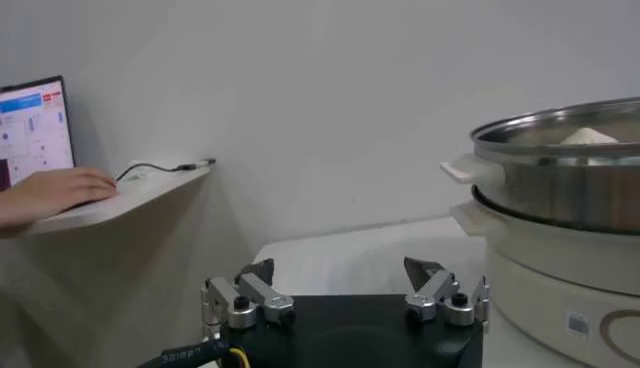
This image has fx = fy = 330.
line length the surface at (258, 243) to the surface at (346, 28)	20.4 in
the surface at (251, 158) → the surface at (495, 320) length	22.0 in
the surface at (505, 49)–the surface at (285, 275) distance	23.9 in
